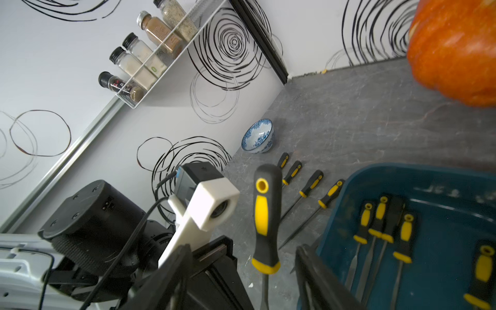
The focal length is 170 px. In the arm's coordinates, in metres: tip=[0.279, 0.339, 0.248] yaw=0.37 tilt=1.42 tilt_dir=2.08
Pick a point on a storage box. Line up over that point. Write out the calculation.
Storage box: at (376, 171)
Going straight down, the gripper lands at: (274, 270)
Offset right in the picture ≈ 0.093 m
Offset up in the picture ≈ 0.138 m
Picture right, in the arm's axes = (cos(yaw), sin(yaw)) = (cos(0.37), sin(0.37)) = (0.932, 0.362)
Picture up, in the arm's axes = (-sin(yaw), cos(yaw)) = (-0.362, 0.932)
Move = offset right * picture right + offset up * picture up = 0.093 * (0.932, 0.362) + 0.138 * (-0.362, 0.932) = (0.037, 0.162) m
New position = tip + move = (0.279, 0.339) + (0.037, 0.162) = (0.316, 0.501) m
Distance to move = sqrt(0.037^2 + 0.162^2) = 0.166 m
Lined up before the move (within 0.02 m)? 0.166 >= 0.02, so no
